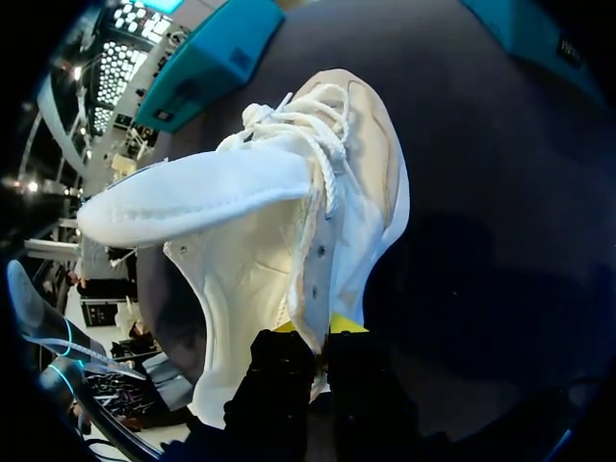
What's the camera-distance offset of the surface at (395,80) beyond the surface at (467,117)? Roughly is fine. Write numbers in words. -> Thirty-one millimetres
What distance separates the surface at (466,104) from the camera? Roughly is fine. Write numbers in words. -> One hundred twenty-three millimetres
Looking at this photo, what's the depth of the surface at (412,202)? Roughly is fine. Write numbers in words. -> One hundred forty-eight millimetres
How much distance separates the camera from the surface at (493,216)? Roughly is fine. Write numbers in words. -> One hundred sixteen millimetres
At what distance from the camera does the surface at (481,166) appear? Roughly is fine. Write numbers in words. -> One hundred twenty millimetres
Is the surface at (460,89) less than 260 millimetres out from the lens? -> Yes
